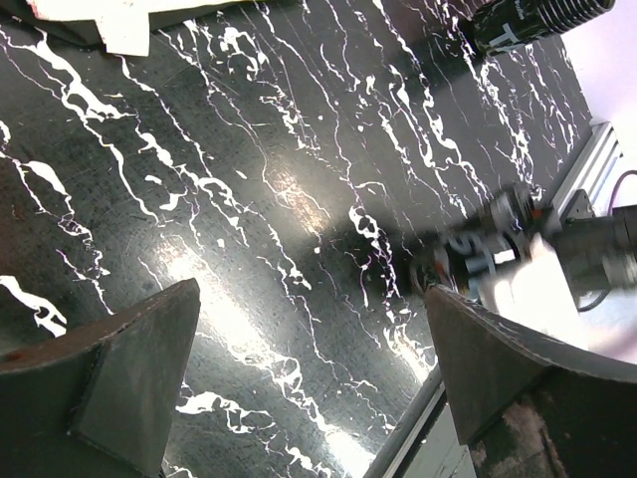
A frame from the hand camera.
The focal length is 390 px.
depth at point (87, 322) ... 254 mm
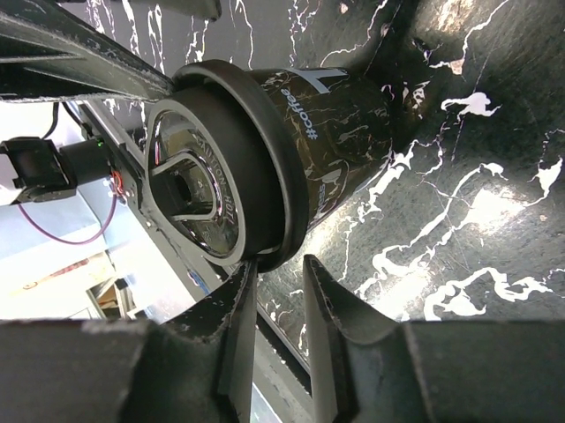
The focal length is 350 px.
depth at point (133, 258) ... 735 mm
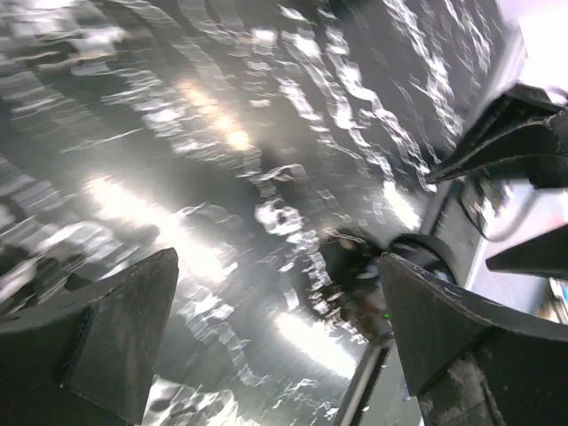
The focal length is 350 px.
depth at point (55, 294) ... 199 mm
